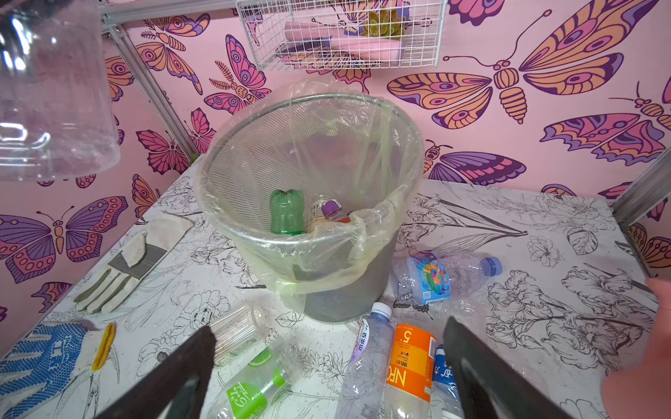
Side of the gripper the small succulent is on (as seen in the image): right
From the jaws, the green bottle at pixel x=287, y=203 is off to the left as seen in the photo.
